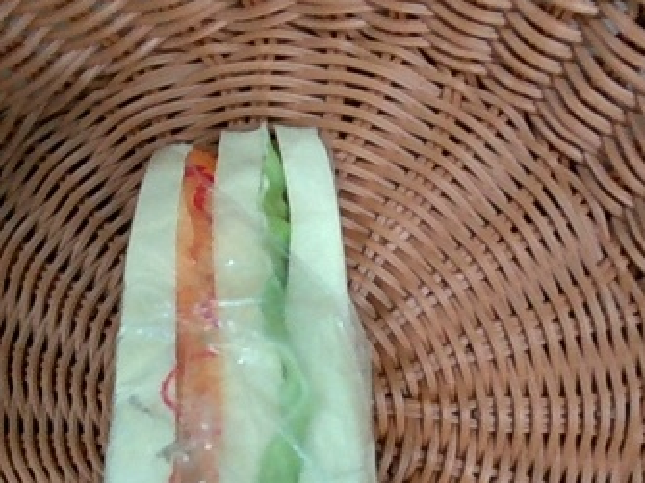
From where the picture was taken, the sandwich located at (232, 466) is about 0.130 m away.
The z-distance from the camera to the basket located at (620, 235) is 0.208 m.
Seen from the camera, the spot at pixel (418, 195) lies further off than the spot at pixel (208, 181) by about 0.042 m.
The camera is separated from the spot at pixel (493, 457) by 0.211 m.
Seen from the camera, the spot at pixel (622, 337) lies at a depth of 0.208 m.
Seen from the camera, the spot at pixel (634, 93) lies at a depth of 0.185 m.
